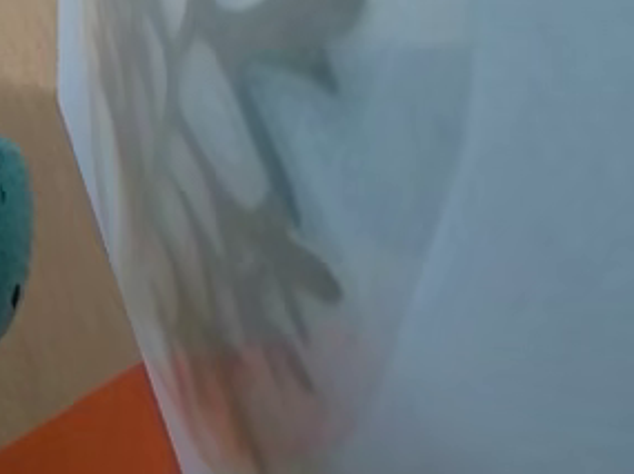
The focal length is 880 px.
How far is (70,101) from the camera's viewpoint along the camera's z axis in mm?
175

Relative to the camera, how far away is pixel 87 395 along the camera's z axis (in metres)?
0.161

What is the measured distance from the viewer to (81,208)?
17.3 centimetres

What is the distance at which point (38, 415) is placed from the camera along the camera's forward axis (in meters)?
0.158

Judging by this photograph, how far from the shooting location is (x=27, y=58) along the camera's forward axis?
0.594 ft

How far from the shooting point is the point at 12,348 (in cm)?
16.1

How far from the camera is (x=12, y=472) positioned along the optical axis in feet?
0.505

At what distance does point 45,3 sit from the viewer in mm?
187
